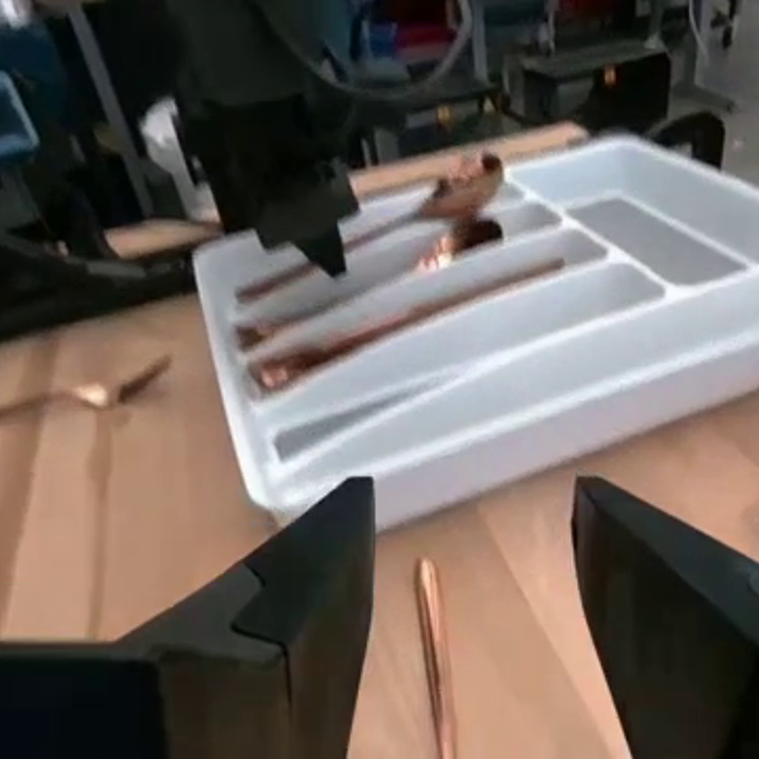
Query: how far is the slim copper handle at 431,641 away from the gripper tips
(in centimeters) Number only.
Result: 19.7
